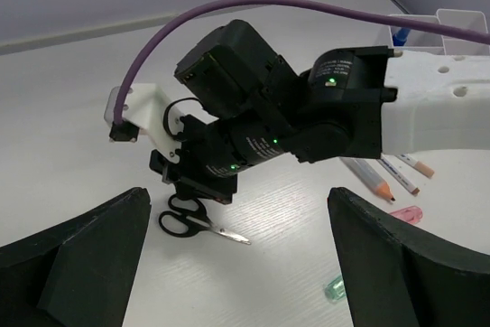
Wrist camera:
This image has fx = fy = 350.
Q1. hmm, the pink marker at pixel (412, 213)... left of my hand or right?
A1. The pink marker at pixel (412, 213)? right.

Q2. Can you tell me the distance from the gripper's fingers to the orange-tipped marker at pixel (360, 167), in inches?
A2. Around 16.3 in to the orange-tipped marker at pixel (360, 167).

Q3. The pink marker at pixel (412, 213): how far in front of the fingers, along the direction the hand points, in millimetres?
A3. 168 mm ahead.

